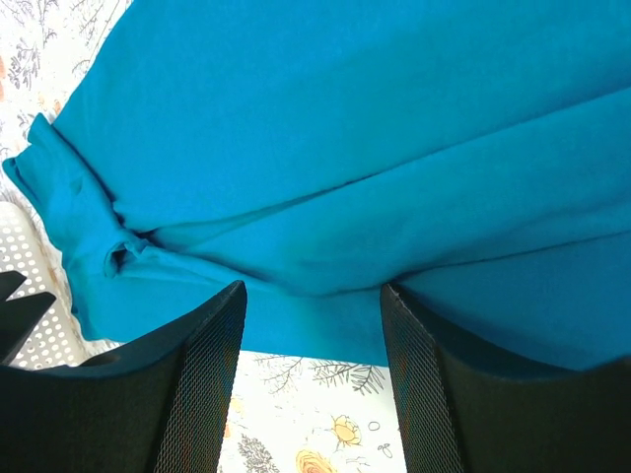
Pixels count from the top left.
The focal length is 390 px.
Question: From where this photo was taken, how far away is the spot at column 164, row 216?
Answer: 23.2 cm.

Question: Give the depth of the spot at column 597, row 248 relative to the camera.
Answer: 10.2 cm.

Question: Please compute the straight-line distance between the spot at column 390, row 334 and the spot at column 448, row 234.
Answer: 3.9 cm.

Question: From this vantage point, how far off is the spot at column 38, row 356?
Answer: 48.7 cm.

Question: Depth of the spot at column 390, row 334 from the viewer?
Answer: 13.2 cm.

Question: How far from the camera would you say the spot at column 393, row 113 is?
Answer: 12.6 cm.

